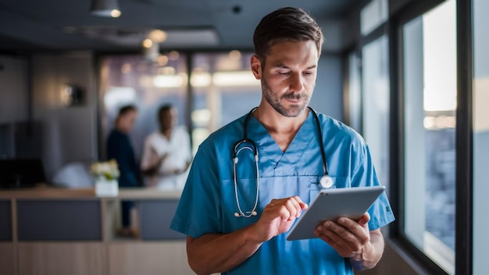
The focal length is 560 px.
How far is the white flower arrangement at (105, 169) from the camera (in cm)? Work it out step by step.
Edge pixels: (90, 170), (119, 170)
Real span ~ 19.5 cm
Apparent span = 119 - 90 = 29 px
Distance from the camera = focal length * real span / apparent span = 560 * 19.5 / 29 = 376.6 cm
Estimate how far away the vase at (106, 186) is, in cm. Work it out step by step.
Edge pixels: (94, 186), (118, 186)
Real span ~ 15.8 cm
Apparent span = 118 - 94 = 24 px
Distance from the camera = focal length * real span / apparent span = 560 * 15.8 / 24 = 368.7 cm
